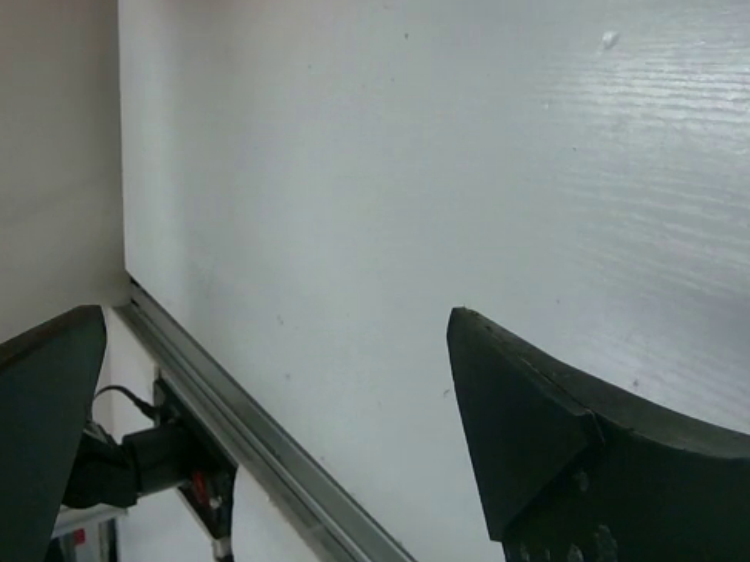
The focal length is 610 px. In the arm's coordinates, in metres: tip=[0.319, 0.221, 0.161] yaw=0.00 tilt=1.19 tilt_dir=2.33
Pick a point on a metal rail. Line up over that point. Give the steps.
Metal rail: at (364, 558)
Spot straight below the gripper: (617, 270)
Gap right in the image ~ -0.157 m
Gap up in the image ~ -0.212 m
Image right, in the arm's axes = (cos(yaw), sin(yaw)) = (cos(0.00), sin(0.00)) = (1.000, 0.000)
Image up, in the arm's axes = (-sin(yaw), cos(yaw)) = (0.000, 1.000)
Move = gap right * image right + gap up * image up = -0.157 * (1.000, 0.000) + (-0.212) * (0.000, 1.000) = (-0.157, -0.212) m
Target = tip + move = (0.319, 0.221) + (-0.157, -0.212) = (0.162, 0.009) m
Distance to move = sqrt((-0.157)**2 + (-0.212)**2) = 0.264 m
Lined up already (within 0.02 m)? 0.264 >= 0.02, so no
